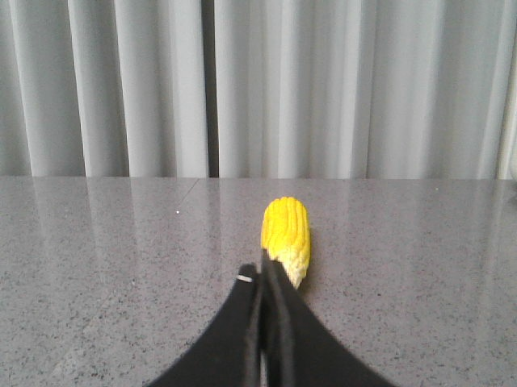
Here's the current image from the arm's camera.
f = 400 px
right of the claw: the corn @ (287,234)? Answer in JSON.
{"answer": true}
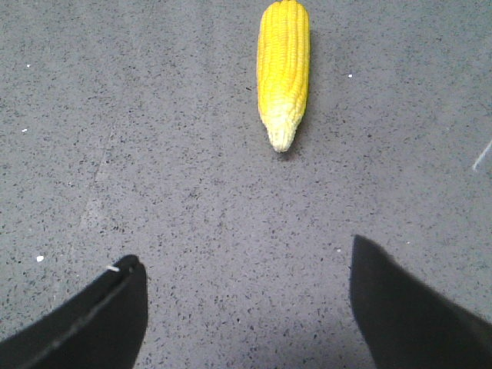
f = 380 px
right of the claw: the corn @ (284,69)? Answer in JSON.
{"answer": true}
